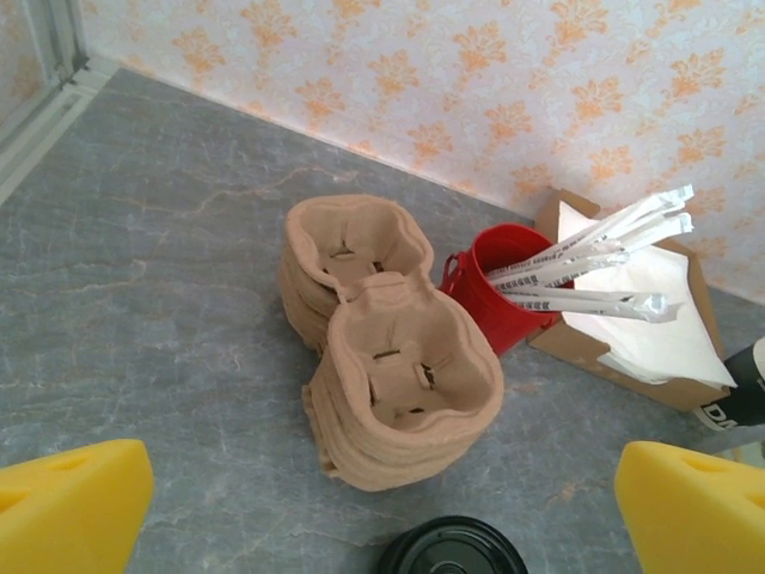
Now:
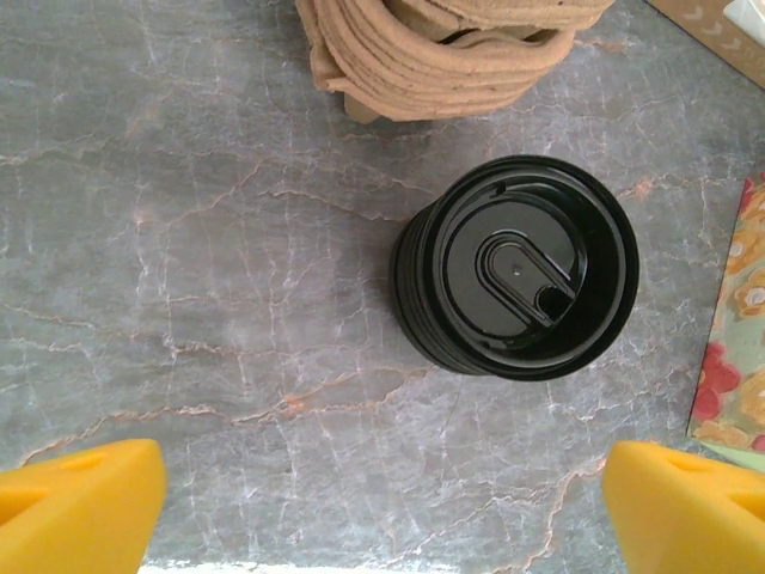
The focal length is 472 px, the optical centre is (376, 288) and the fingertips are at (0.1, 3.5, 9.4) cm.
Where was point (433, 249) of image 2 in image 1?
out of view
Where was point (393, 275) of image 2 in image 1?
out of view
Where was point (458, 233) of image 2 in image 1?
[414, 565]
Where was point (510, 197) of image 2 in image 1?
[449, 538]
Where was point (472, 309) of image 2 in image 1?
out of view
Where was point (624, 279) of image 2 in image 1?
out of view
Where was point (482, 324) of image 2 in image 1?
out of view
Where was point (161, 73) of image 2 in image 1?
[228, 458]
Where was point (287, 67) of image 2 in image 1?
[305, 442]
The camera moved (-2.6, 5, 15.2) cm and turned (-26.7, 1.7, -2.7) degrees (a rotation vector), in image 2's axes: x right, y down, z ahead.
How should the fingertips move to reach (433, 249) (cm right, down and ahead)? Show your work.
Same point in image 1: out of view, so can't triangulate
Estimated depth ≈ 19.4 cm
Right of the camera = (x − centre x) × depth / focal length = (433 − 376) × 19.4 / 472 = 2.3 cm
Down from the camera = (y − centre y) × depth / focal length = (249 − 288) × 19.4 / 472 = -1.6 cm
Offset = (right, down, depth) − fingertips = (2.3, -1.6, 19.4) − (0.1, 3.5, 9.4) = (2.2, -5.1, 10.0) cm
Would the fingertips close on that exact spot? no
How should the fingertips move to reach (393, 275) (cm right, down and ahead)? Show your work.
Same point in image 1: out of view, so can't triangulate
Estimated depth ≈ 22.9 cm
Right of the camera = (x − centre x) × depth / focal length = (393 − 376) × 22.9 / 472 = 0.8 cm
Down from the camera = (y − centre y) × depth / focal length = (275 − 288) × 22.9 / 472 = -0.6 cm
Offset = (right, down, depth) − fingertips = (0.8, -0.6, 22.9) − (0.1, 3.5, 9.4) = (0.7, -4.1, 13.5) cm
Would the fingertips close on that exact spot? no
